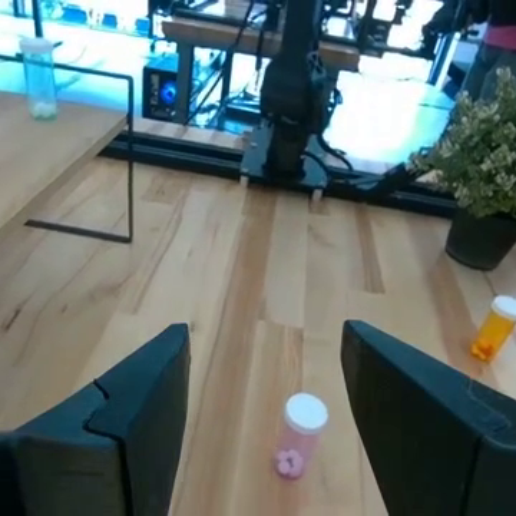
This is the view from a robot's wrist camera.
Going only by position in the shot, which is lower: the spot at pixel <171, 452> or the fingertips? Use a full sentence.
In the shot, the spot at pixel <171, 452> appears lower than the fingertips.

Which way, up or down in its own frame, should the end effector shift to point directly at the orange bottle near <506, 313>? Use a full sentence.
For pointing at the orange bottle near <506, 313>, the required vertical shift in gripper coordinates is down.

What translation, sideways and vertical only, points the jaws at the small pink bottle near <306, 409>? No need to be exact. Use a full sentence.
For a straight-on approach to the small pink bottle near <306, 409>, shift the end effector 2 inches right and 5 inches down.

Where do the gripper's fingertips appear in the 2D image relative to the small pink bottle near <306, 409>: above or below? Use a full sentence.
The gripper's fingertips appear above the small pink bottle near <306, 409> in the 2D image.

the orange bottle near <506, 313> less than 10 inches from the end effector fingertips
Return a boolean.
false

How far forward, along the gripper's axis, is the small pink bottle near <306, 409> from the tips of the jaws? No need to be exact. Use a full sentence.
Counting only the direction the gripper points, the small pink bottle near <306, 409> is ahead of the jaw tips by 6 inches.

